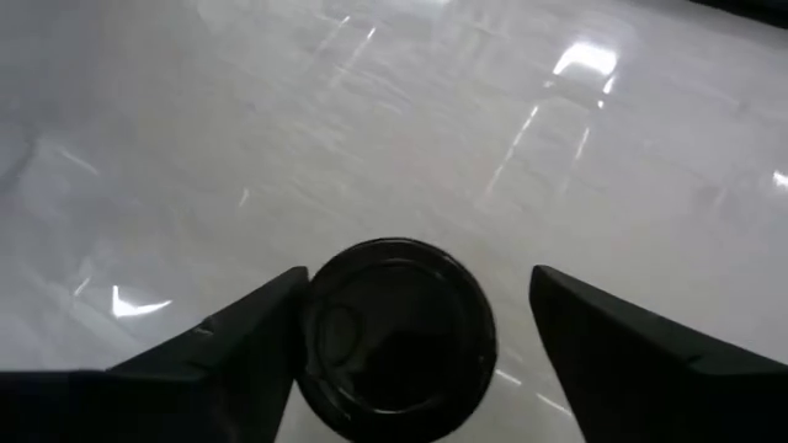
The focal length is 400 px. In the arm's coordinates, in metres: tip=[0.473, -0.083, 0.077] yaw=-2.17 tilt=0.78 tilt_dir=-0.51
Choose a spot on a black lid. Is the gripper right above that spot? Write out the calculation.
Black lid: at (308, 332)
Where the gripper would land: (432, 288)
Gap right in the image: about -0.028 m
Gap up in the image: about -0.014 m
Image right, in the arm's axes = (cos(yaw), sin(yaw)) = (cos(-2.17), sin(-2.17)) = (-0.564, -0.826)
Image up, in the arm's axes = (-sin(yaw), cos(yaw)) = (0.826, -0.564)
Move = gap right * image right + gap up * image up = -0.028 * (-0.564, -0.826) + (-0.014) * (0.826, -0.564) = (0.004, 0.031) m
Target = tip + move = (0.473, -0.083) + (0.004, 0.031) = (0.477, -0.052) m
Distance to move = sqrt(0.004^2 + 0.031^2) = 0.031 m
Lined up (within 0.02 m)? 0.031 >= 0.02, so no
